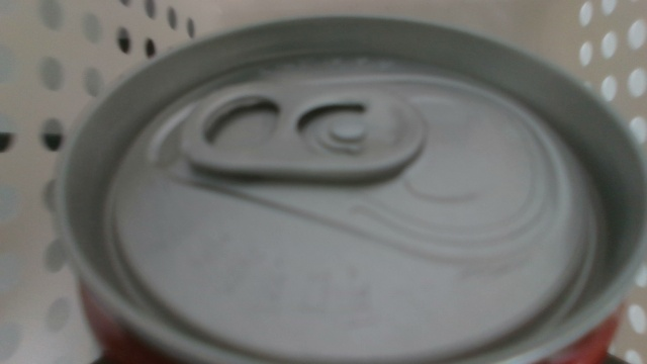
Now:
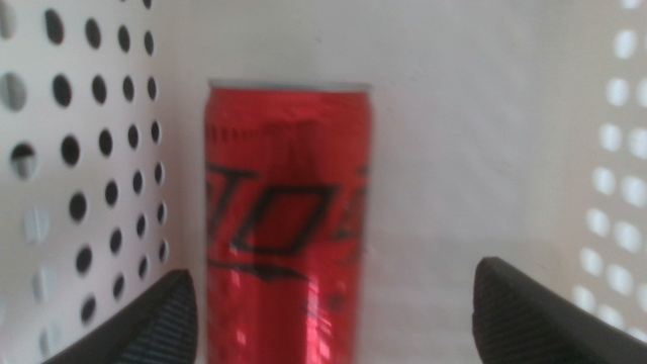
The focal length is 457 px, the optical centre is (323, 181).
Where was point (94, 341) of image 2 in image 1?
on the gripper
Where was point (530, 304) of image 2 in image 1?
on the gripper
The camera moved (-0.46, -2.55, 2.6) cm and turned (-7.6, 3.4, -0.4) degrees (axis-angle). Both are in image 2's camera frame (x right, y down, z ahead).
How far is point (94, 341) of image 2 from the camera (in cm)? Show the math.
Same point in image 1: it moves with the camera, so can't triangulate
Depth ≈ 8.3 cm
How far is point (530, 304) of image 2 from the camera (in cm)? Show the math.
Same point in image 1: it moves with the camera, so can't triangulate
Depth ≈ 9.2 cm
